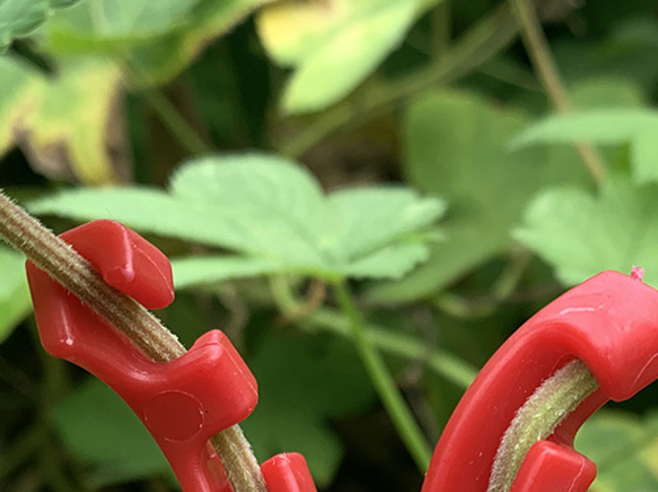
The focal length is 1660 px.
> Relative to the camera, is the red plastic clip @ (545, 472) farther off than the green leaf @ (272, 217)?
No
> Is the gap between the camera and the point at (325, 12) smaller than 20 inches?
Yes
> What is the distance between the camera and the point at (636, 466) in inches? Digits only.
12
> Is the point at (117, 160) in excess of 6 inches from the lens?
Yes
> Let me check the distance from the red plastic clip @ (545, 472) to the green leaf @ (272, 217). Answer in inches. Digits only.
5
